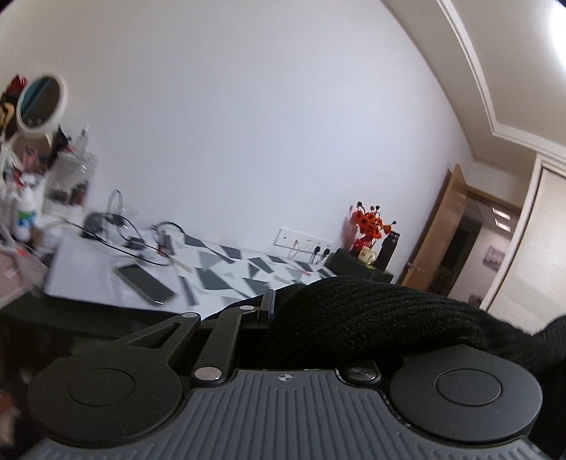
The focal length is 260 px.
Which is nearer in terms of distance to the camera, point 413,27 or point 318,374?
point 318,374

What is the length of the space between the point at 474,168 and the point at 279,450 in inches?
146.45

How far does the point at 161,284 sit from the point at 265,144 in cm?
74.8

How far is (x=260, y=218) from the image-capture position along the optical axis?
48.45 inches

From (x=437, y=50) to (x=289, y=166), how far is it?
58.71 inches

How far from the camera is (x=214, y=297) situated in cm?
70.0

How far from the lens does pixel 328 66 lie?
1127 millimetres

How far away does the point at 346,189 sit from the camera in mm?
1479

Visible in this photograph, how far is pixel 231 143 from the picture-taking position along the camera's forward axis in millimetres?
1026

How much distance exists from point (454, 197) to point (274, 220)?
2.212 m

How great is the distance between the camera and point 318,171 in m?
1.325

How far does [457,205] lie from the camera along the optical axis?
2.568 metres

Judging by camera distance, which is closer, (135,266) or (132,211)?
(135,266)

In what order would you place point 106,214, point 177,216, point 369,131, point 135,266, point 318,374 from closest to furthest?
1. point 318,374
2. point 135,266
3. point 106,214
4. point 177,216
5. point 369,131

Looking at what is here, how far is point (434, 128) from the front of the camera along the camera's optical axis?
6.017 ft

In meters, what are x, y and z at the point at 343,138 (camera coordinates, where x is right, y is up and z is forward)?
(0.322, 0.488, 1.340)

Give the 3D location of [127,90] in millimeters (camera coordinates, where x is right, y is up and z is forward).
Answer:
(-546, 493, 723)

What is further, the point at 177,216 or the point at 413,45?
the point at 413,45

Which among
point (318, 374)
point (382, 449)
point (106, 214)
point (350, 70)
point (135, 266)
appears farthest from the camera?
point (350, 70)

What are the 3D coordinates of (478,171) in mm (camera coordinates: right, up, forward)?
(2482, 752, 2662)

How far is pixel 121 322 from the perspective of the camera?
41.9cm

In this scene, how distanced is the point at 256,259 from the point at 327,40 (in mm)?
1121

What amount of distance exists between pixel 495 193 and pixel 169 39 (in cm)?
349.8
